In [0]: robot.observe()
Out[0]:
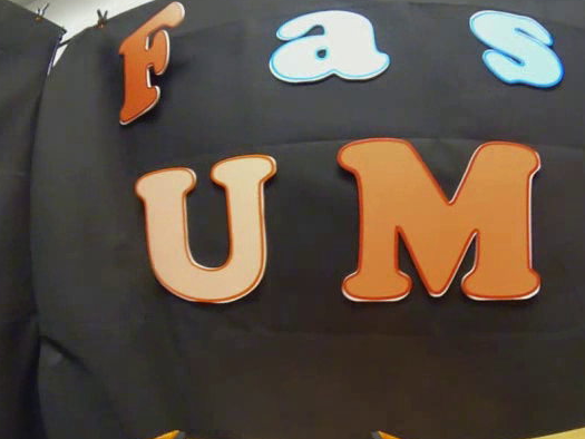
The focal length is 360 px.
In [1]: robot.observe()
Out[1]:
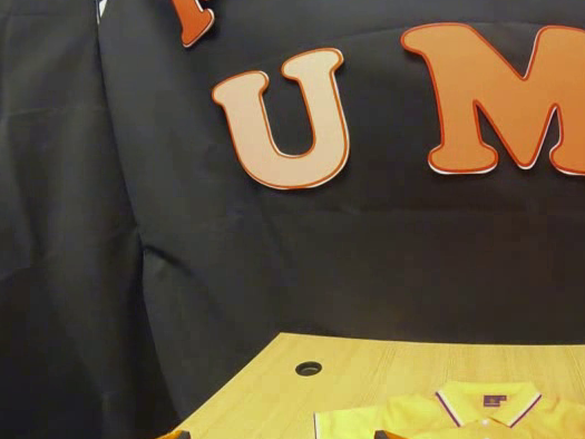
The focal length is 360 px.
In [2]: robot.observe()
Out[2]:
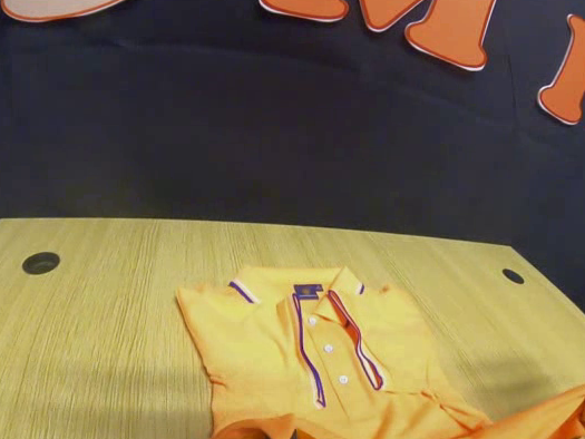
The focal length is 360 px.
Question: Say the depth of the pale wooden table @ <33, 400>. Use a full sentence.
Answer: The estimated depth of the pale wooden table @ <33, 400> from the camera is 21.5 centimetres.

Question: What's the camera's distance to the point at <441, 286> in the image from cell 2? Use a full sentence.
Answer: The point at <441, 286> in the image from cell 2 appears at a camera distance of 53.4 centimetres.

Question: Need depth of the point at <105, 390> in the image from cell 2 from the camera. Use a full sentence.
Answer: From the lens, the point at <105, 390> in the image from cell 2 is about 25.1 centimetres away.

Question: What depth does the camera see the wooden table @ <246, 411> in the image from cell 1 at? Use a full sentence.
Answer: The wooden table @ <246, 411> in the image from cell 1 appears at a camera distance of 55.6 centimetres.

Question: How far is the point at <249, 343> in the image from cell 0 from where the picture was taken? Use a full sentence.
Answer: In camera coordinates, the point at <249, 343> in the image from cell 0 has a depth of 71.1 centimetres.

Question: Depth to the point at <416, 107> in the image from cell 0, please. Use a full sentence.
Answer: Along the camera's viewing axis, the point at <416, 107> in the image from cell 0 is 63.3 centimetres out.

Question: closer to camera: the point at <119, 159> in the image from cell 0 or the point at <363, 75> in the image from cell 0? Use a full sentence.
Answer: Comparing how far the point at <119, 159> in the image from cell 0 and the point at <363, 75> in the image from cell 0 are from the camera, the nearer is the point at <363, 75> in the image from cell 0.

